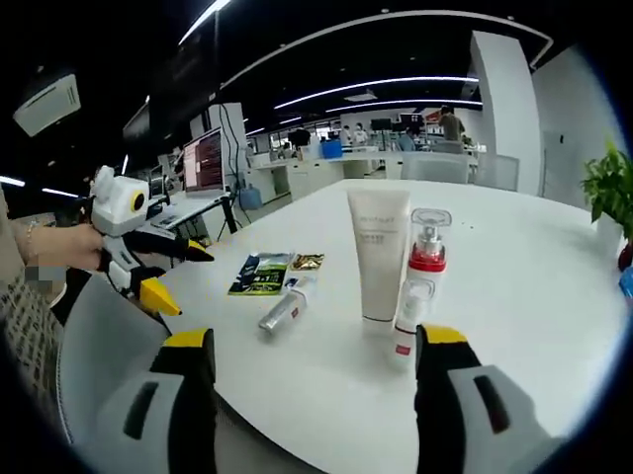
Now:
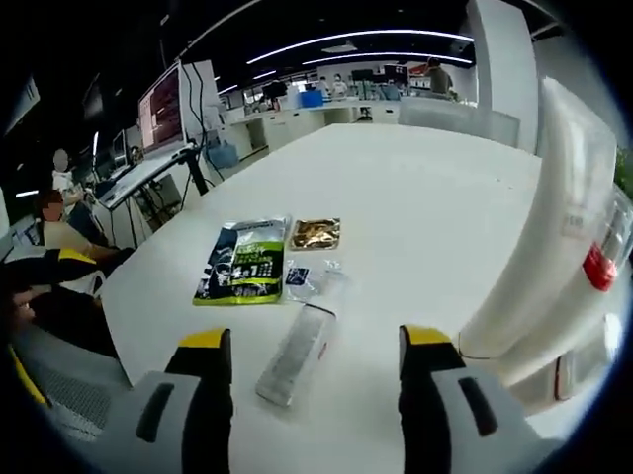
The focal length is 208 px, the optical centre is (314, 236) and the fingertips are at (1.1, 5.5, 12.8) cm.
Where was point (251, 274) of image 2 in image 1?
[265, 280]
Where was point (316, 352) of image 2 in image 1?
[290, 309]
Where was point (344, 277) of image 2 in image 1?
[317, 285]
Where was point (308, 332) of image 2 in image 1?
[287, 300]
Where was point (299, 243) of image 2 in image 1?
[296, 266]
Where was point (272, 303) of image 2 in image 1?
[275, 294]
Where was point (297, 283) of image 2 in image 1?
[290, 285]
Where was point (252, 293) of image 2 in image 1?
[264, 289]
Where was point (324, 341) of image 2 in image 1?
[296, 306]
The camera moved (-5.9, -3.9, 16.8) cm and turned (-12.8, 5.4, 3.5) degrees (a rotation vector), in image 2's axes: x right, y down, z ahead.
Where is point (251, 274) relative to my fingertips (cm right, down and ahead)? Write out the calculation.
Match in image 1: (265, 280)
Lens distortion: small
Without the rotation = (265, 280) rotated by (12.8, -5.4, -3.5) degrees = (247, 237)
Disparity in y = 237 - 274 = -37 px
Pixels from centre = 237 - 236 = 1 px
Depth = (focal length · move down - pixels from centre · move ahead) / disparity = (208 · (-3.9) - 1 · 16.8) / (-37) = (-811.2 - 16.8) / (-37) = -828 / (-37) = 22.4 cm
Right of the camera ≈ -7.1 cm
Down from the camera ≈ 4.2 cm
From the fingertips = (right, down, depth) - fingertips = (-7.1, 4.2, 22.4) - (1.1, 5.5, 12.8) = (-8.2, -1.3, 9.6) cm
Between the fingers? no
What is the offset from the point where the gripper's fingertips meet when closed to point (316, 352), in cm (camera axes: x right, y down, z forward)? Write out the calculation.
Match in image 1: (290, 309)
Lens distortion: large, but it mostly cancels out here
Without the rotation = (290, 309) rotated by (12.8, -5.4, -3.5) degrees = (275, 262)
Disparity in y = 262 - 352 = -90 px
Pixels from centre = 262 - 236 = 26 px
Depth = (focal length · move down - pixels from centre · move ahead) / disparity = (208 · (-3.9) - 26 · 16.8) / (-90) = (-811.2 - 436.8) / (-90) = -1248 / (-90) = 13.9 cm
Right of the camera ≈ 0.1 cm
Down from the camera ≈ 8.7 cm
From the fingertips = (right, down, depth) - fingertips = (0.1, 8.7, 13.9) - (1.1, 5.5, 12.8) = (-1.0, 3.2, 1.1) cm
Between the fingers? no
